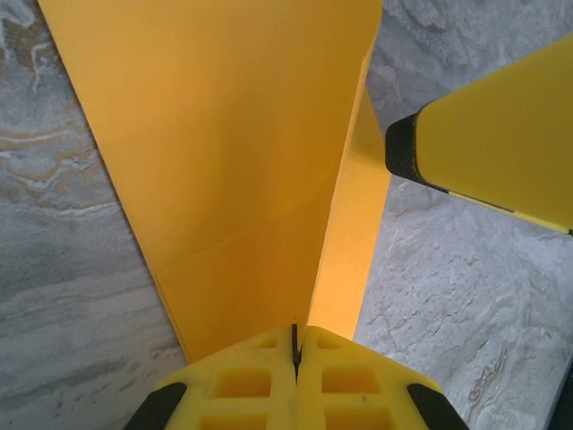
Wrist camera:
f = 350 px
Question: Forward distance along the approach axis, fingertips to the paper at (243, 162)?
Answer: Roughly 1.1 in.

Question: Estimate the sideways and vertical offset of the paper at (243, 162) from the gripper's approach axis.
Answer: 0.6 in to the left; 1.7 in up.

